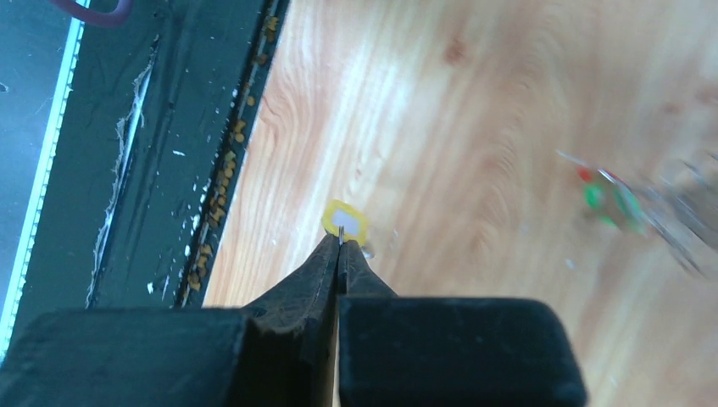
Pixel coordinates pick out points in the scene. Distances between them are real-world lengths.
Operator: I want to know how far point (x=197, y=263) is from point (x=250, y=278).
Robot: They're about 4.4 cm apart.
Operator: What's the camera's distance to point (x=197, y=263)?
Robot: It's roughly 27.4 cm from the lens.
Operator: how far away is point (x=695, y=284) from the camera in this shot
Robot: About 24.3 cm.
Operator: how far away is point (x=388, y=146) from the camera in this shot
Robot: Point (x=388, y=146) sits about 24.8 cm away.
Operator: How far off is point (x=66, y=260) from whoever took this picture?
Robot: Roughly 27.1 cm from the viewpoint.
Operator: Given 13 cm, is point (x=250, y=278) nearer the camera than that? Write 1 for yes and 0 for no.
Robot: 0
